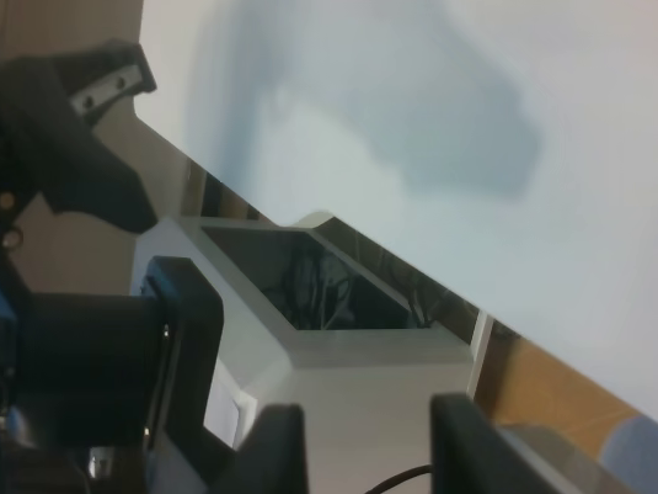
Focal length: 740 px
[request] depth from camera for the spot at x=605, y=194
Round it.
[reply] ~0.23 meters
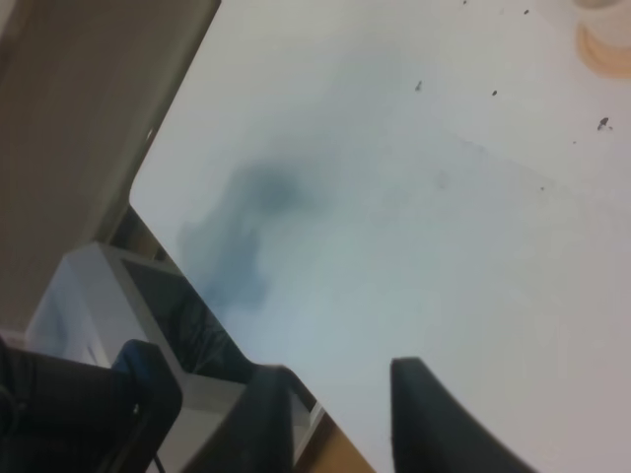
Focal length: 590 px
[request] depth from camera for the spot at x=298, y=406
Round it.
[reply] ~1.44 meters
